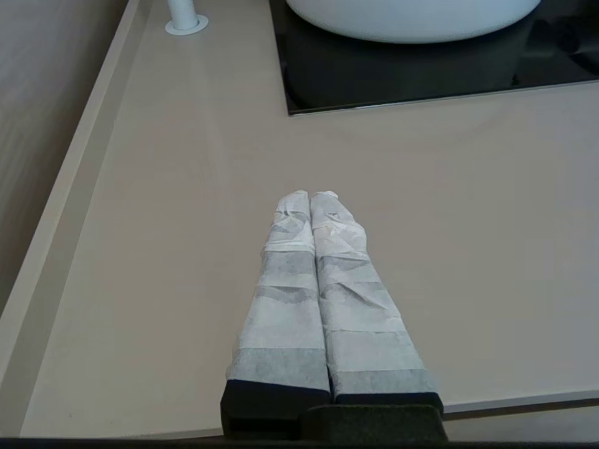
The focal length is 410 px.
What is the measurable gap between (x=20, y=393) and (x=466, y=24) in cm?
49.4

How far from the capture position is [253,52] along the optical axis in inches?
18.63

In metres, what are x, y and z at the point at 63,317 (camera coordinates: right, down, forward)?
(-0.160, 0.063, 0.264)

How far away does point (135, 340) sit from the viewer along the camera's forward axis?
252 millimetres

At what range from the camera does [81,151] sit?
330mm

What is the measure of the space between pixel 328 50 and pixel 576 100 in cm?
24.8

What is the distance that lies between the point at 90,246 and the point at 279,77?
261 millimetres

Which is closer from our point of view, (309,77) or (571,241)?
(571,241)

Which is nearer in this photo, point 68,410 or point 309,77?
point 68,410

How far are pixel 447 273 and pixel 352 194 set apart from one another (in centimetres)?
9.3

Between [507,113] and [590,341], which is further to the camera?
[507,113]

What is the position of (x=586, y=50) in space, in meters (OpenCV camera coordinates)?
(0.291, -0.177, 0.430)

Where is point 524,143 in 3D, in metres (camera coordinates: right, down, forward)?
(0.189, -0.068, 0.353)

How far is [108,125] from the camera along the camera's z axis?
384 millimetres

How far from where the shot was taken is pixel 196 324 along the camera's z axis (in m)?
0.257

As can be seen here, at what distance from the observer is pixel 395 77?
16.57 inches

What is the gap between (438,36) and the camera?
0.434 metres

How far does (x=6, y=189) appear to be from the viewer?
310 millimetres

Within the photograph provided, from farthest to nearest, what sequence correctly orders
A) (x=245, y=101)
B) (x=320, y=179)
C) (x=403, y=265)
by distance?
(x=245, y=101), (x=320, y=179), (x=403, y=265)

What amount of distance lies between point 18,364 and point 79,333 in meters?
0.039

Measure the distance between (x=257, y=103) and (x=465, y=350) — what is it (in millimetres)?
291

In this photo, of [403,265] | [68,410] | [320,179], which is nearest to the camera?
[68,410]

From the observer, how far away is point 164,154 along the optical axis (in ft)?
1.191
